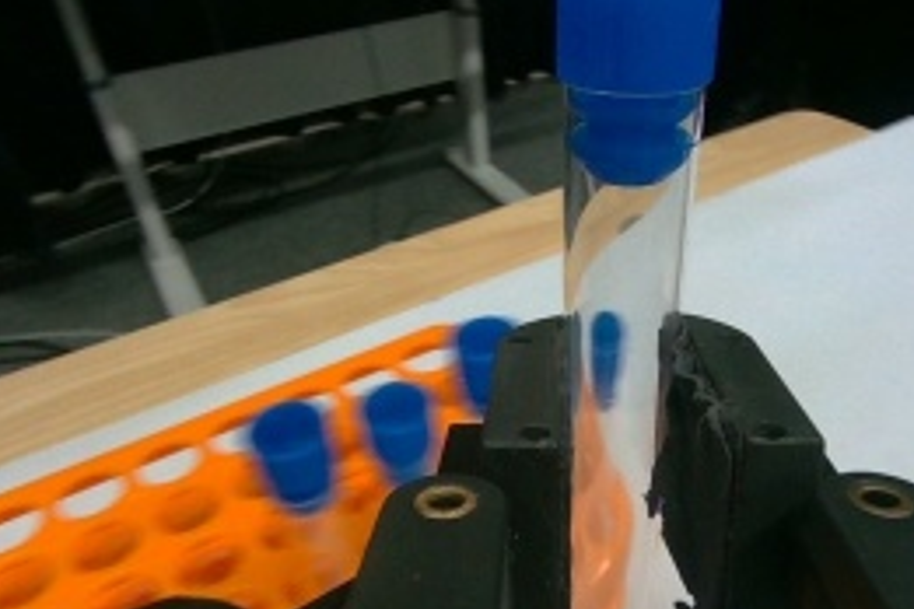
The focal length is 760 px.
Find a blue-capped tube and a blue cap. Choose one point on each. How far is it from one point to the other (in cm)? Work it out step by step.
Blue-capped tube: at (635, 1), depth ≈ 5.8 cm
Blue cap: at (292, 446), depth ≈ 14.2 cm
Gap across the image ≈ 7.0 cm
Depth gap = 14.2 - 5.8 = 8.4 cm
Total distance = √(gap across the image² + depth gap²) = √(7.0² + 8.4²) = 10.9 cm
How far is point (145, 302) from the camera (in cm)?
153.0
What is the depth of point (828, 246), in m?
0.42
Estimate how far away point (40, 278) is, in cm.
160.6
